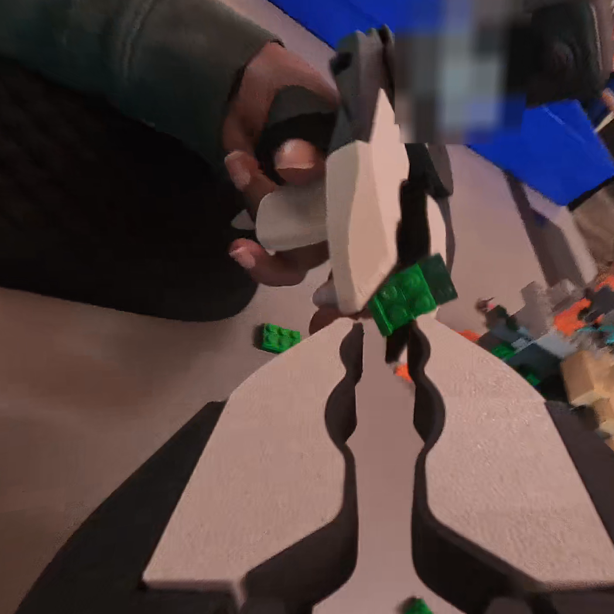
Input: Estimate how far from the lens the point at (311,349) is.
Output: 11.1cm
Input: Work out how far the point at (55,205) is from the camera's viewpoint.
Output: 24.7cm
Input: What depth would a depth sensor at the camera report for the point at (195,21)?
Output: 25.9cm
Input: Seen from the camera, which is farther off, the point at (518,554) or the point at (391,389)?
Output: the point at (391,389)
